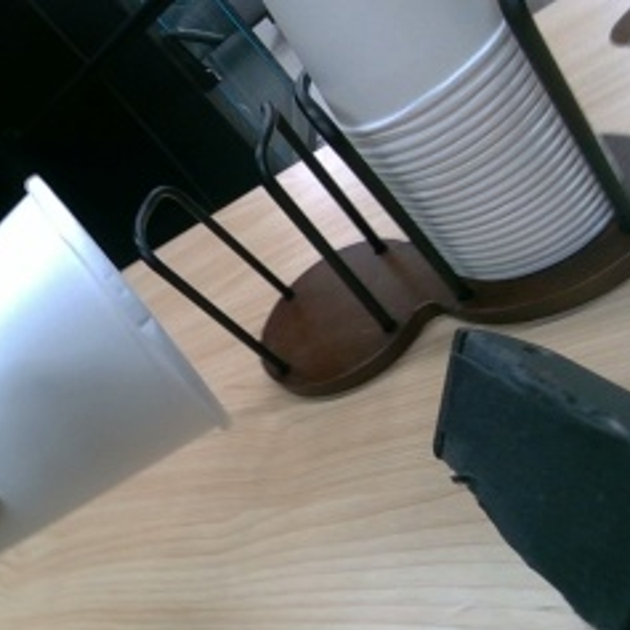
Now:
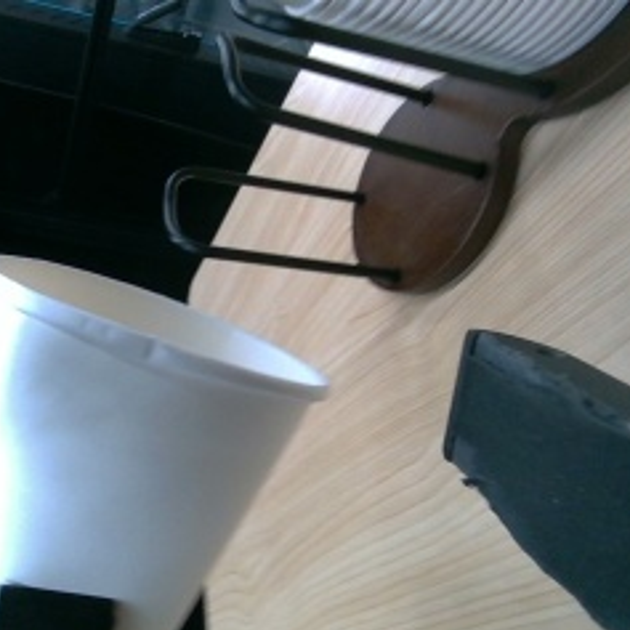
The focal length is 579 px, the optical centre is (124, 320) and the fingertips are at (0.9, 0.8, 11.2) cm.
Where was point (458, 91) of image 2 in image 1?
[405, 258]
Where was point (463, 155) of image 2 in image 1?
[385, 307]
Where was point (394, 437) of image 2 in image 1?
[214, 494]
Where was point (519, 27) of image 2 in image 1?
[479, 239]
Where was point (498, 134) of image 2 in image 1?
[416, 306]
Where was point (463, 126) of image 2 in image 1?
[396, 285]
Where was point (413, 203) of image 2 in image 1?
[328, 321]
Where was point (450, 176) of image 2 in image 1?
[367, 317]
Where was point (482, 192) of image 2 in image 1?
[383, 342]
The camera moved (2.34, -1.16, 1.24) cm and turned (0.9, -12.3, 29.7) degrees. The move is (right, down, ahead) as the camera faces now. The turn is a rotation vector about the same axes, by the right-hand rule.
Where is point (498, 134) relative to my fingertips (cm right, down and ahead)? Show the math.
Same point in image 1: (416, 306)
Lens distortion: small, but the parallax is too slight for a reliable depth
Depth ≈ 24.1 cm
Right of the camera = (x − centre x) × depth ÷ focal length = (498 − 124) × 24.1 ÷ 579 = 15.6 cm
Down from the camera = (y − centre y) × depth ÷ focal length = (134 − 320) × 24.1 ÷ 579 = -7.7 cm
From the fingertips = (right, down, depth) − fingertips = (15.6, -7.7, 24.1) − (0.9, 0.8, 11.2) = (14.7, -8.5, 12.9) cm
Would the fingertips close on that exact spot? no
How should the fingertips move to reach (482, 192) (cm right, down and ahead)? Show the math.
Same point in image 1: (383, 342)
Lens distortion: small, but the parallax is too slight for a reliable depth
Depth ≈ 24.7 cm
Right of the camera = (x − centre x) × depth ÷ focal length = (482 − 124) × 24.7 ÷ 579 = 15.3 cm
Down from the camera = (y − centre y) × depth ÷ focal length = (192 − 320) × 24.7 ÷ 579 = -5.5 cm
From the fingertips = (right, down, depth) − fingertips = (15.3, -5.5, 24.7) − (0.9, 0.8, 11.2) = (14.4, -6.3, 13.5) cm
Would the fingertips close on that exact spot? no
